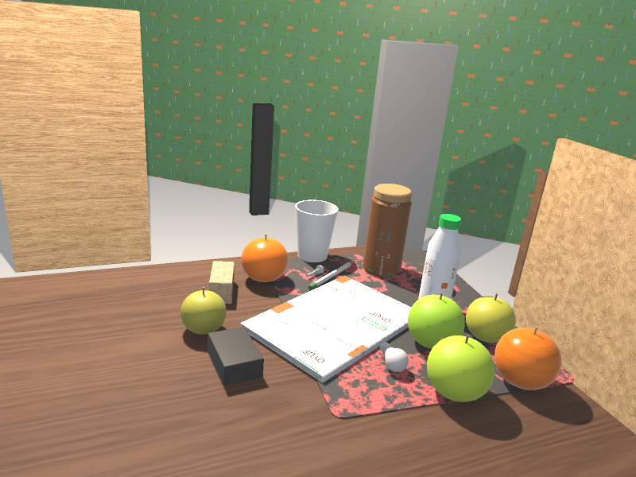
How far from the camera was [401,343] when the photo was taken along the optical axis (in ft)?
2.38

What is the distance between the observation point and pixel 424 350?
2.339 ft

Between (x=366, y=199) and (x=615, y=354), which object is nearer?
(x=615, y=354)

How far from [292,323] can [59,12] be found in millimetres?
2061

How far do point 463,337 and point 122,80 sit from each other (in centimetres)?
219.1

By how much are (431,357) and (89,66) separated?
2.20 m

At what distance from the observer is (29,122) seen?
2.29m

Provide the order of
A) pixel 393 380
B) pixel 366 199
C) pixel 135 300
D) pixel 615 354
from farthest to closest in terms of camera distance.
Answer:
1. pixel 366 199
2. pixel 615 354
3. pixel 135 300
4. pixel 393 380

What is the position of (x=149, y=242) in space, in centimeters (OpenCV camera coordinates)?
(-87.0, 1.8, 270.5)

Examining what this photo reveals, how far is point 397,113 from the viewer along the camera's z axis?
7.142 feet

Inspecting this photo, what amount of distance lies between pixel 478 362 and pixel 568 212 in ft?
2.15

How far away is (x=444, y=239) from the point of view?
757 millimetres

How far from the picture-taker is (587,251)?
42.20 inches

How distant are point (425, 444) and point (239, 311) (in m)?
0.33

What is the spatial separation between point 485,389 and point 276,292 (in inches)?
14.01

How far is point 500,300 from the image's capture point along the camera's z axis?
0.73 meters

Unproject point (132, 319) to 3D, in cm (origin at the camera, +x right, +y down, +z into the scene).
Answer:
(-25.7, 11.2, 72.8)

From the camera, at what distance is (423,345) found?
70.7 centimetres

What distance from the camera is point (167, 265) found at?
2.891ft

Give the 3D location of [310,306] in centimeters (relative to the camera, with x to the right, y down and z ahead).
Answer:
(-1.1, 10.1, 77.7)

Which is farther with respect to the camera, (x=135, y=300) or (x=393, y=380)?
(x=135, y=300)

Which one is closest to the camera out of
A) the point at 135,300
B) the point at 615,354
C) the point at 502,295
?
the point at 135,300

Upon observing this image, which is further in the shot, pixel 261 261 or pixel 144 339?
pixel 261 261
